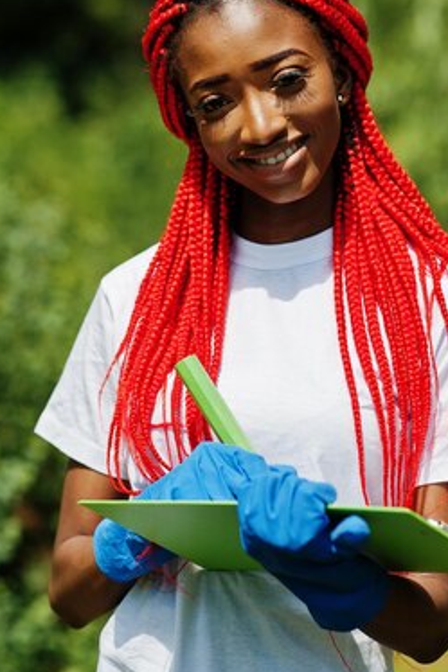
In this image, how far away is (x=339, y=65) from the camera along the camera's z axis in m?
2.02

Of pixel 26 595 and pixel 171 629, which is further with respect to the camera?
pixel 26 595

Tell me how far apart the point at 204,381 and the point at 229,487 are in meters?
0.14

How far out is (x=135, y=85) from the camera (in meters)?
16.8

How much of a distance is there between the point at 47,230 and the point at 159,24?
3082mm

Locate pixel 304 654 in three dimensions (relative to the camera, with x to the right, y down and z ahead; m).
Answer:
(0.10, 0.38, 1.90)

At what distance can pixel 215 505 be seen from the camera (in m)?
1.67

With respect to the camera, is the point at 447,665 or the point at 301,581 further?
the point at 447,665

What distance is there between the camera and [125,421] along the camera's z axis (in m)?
1.99

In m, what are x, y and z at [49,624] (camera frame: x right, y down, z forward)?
(-0.41, 0.68, 3.77)

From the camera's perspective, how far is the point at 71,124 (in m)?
15.8

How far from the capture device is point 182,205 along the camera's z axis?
210cm

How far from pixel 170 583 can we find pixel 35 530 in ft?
6.87

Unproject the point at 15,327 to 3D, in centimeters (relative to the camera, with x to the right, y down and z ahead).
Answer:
(-55, -2, 414)

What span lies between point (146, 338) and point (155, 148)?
889cm

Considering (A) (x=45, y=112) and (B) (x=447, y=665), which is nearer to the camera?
(B) (x=447, y=665)

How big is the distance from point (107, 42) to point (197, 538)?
58.7ft

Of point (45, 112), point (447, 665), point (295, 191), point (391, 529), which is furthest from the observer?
point (45, 112)

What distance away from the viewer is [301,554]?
1604 mm

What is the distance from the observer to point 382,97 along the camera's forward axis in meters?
8.18

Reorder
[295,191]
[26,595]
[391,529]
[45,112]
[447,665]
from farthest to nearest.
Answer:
1. [45,112]
2. [447,665]
3. [26,595]
4. [295,191]
5. [391,529]

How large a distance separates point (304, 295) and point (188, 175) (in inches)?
10.4

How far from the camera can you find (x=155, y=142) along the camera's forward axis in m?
10.9
